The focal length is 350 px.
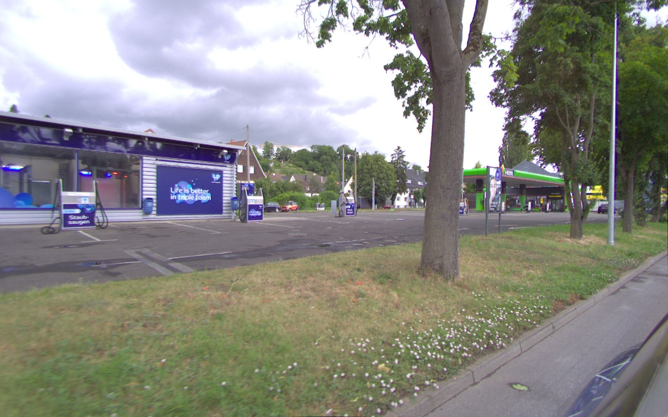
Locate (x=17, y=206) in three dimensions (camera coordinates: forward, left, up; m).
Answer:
(13.14, 11.88, -0.07)

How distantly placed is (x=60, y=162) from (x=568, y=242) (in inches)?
891

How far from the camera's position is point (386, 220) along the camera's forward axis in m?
20.3

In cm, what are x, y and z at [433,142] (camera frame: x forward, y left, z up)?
(562, -169, 96)

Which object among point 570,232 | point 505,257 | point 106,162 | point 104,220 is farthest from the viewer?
point 106,162

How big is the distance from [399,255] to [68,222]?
40.6 feet

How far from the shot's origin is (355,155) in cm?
4846

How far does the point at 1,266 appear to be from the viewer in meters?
6.58

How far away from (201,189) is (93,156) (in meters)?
5.11

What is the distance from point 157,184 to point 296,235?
8561mm

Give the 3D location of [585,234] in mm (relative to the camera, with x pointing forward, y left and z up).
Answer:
(12847, -9505, -1077)

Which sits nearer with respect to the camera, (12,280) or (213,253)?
(12,280)

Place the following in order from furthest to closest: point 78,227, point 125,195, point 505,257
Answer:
1. point 125,195
2. point 78,227
3. point 505,257

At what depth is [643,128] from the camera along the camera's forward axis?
14.8 metres

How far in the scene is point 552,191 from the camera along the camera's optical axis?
61055mm

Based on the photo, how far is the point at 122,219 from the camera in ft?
51.5

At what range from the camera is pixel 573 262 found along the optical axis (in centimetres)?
765

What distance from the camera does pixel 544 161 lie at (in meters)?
20.1

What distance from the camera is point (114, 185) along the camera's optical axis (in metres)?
19.3

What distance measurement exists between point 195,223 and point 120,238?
5.37m

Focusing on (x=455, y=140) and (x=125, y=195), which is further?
(x=125, y=195)

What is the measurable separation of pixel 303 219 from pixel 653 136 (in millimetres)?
17276

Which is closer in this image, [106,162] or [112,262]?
[112,262]
